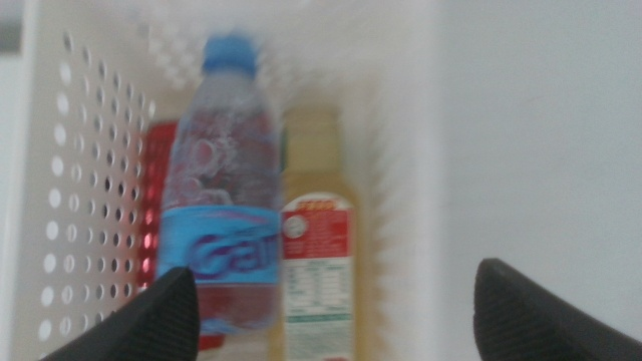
Work out how far the basket seen at <60, 201> is from the camera's viewpoint. No need to be exact. -> 22 cm
distance from camera to the tea bottle seen at <320, 250>? No need to be exact. -> 26 cm
Camera-to-spot at <163, 323> range? No need to be exact. -> 10 cm
I want to know how far the spot at <327, 142> is from the camera. No need to be exact. -> 28 cm
How far is the spot at <493, 81> from me, looking through this camera? No need to be exact. -> 35 cm
Which of the spot at <195, 311> and the spot at <323, 247> is the camera farther from? -> The spot at <323, 247>
